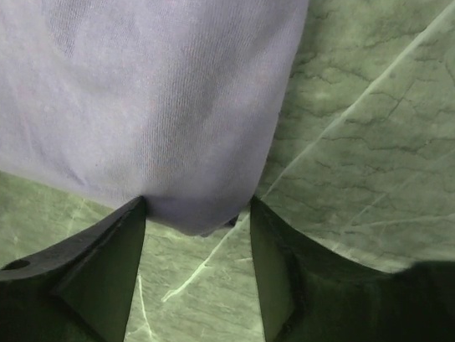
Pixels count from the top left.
Prompt: What left-right shift would put the TCP in line with the lavender cloth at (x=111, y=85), in m?
Response: 0.031 m left

Prompt: How far ahead of the fingertips is the lavender cloth, measured along the gripper's pointing direction, in m?
Response: 0.021 m

